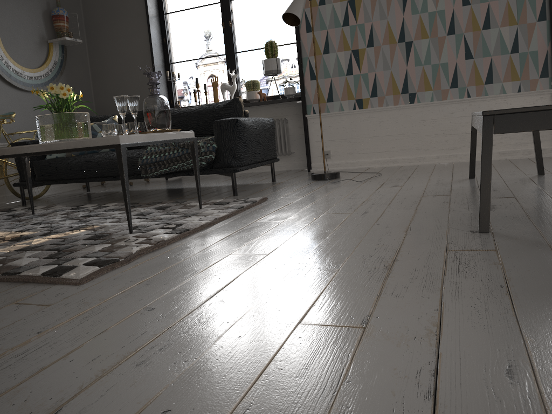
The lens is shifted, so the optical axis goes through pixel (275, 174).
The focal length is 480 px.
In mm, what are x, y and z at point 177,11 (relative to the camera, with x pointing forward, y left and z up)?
(5681, 1178, 1939)

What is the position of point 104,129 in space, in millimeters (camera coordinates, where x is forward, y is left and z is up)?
(2782, 998, 264)

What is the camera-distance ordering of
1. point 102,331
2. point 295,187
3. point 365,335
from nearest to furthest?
point 365,335 → point 102,331 → point 295,187

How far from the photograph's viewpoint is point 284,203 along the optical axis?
301 cm

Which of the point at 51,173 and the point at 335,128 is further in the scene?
the point at 335,128

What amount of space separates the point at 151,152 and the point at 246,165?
757 millimetres

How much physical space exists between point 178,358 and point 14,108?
15.6 feet

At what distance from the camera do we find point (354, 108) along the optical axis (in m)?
4.85

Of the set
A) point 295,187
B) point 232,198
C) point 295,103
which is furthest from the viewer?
point 295,103

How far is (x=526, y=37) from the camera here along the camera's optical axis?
424 cm

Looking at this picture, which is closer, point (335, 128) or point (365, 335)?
point (365, 335)

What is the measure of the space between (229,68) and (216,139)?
212 cm

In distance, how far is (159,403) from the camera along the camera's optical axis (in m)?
0.84

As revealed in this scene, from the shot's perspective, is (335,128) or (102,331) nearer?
(102,331)

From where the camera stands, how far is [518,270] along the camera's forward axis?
135cm

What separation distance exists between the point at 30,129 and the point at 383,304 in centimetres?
491

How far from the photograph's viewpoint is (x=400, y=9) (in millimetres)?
4582

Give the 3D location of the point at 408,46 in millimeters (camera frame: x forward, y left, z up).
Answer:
(4595, -1280, 1231)

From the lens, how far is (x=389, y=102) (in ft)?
15.5

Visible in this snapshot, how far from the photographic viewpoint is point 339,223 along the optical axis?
2.23 m

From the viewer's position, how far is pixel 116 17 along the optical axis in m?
5.73

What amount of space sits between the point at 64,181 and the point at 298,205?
231 cm

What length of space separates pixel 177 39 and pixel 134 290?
41.3 metres
